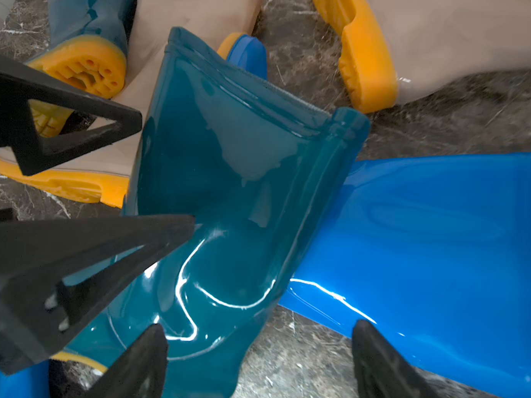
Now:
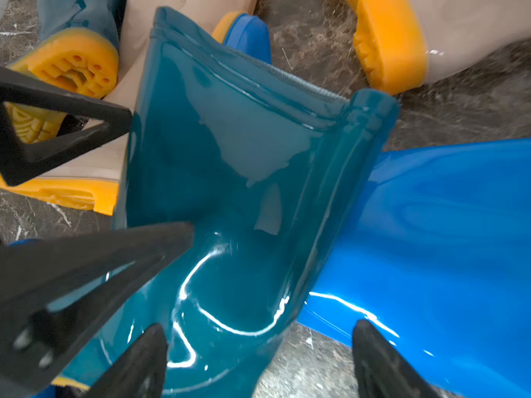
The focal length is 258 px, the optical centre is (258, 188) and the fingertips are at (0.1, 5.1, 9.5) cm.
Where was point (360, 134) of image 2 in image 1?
[338, 143]
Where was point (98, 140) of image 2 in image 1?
[109, 138]
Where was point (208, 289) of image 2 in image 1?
[206, 270]
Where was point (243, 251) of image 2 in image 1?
[238, 237]
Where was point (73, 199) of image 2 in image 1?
[79, 191]
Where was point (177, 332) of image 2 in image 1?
[180, 306]
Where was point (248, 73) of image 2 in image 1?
[248, 87]
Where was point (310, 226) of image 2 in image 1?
[294, 221]
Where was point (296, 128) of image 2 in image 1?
[286, 135]
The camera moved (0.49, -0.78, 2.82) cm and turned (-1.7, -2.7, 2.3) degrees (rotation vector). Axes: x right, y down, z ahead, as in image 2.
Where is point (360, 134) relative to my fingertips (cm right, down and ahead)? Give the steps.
Match in image 1: (338, 143)
Lens distortion: small
With the camera's turn undone = (338, 143) rotated by (1.7, 2.7, -2.3) degrees = (350, 131)
Disparity in x = 350 - 360 = -10 px
Pixels from centre = 350 - 258 = 92 px
Depth = (focal length * move right - pixels from centre * move ahead) / disparity = (258 * 0.49 - 92 * 2.82) / (-10) = (126.42 - 259.44) / (-10) = -133.02 / (-10) = 13.3 cm
Right of the camera ~ 5.3 cm
Down from the camera ~ -2.6 cm
Offset = (right, down, depth) - fingertips = (5.3, -2.6, 13.3) - (0.1, 5.1, 9.5) = (5.2, -7.7, 3.8) cm
Would the fingertips close on that exact spot? no
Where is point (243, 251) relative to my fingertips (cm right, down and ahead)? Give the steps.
Match in image 1: (238, 237)
Lens distortion: small
With the camera's turn undone = (238, 237) rotated by (1.7, 2.7, -2.3) degrees = (252, 230)
Disparity in y = 230 - 251 = -21 px
Pixels from centre = 230 - 188 = 42 px
Depth = (focal length * move down - pixels from centre * move ahead) / disparity = (258 * (-0.78) - 42 * 2.82) / (-21) = (-201.24 - 118.44) / (-21) = -319.68 / (-21) = 15.2 cm
Right of the camera ~ -0.9 cm
Down from the camera ~ 3.4 cm
Offset = (right, down, depth) - fingertips = (-0.9, 3.4, 15.2) - (0.1, 5.1, 9.5) = (-1.0, -1.7, 5.7) cm
Would the fingertips close on that exact spot? no
